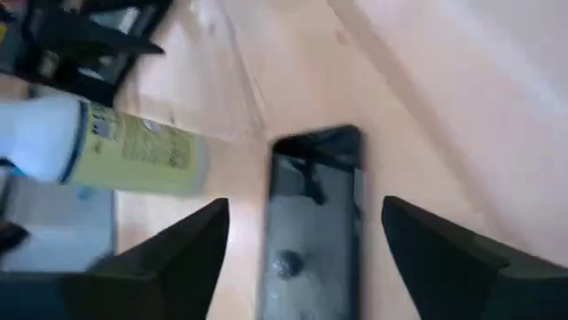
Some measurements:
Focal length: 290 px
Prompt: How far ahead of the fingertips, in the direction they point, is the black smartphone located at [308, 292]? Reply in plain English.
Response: Still 1.6 inches.

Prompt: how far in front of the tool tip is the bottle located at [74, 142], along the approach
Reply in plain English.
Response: 3.6 inches.

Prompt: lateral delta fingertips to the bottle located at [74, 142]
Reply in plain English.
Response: Should be 6.0 inches left.

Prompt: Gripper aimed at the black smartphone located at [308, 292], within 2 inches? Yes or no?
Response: no

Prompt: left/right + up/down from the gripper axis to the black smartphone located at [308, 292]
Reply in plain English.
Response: Move 0.2 inches right and 3.2 inches down.

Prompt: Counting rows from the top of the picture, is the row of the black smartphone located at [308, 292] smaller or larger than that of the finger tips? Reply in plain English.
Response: The row number is larger for the black smartphone located at [308, 292].

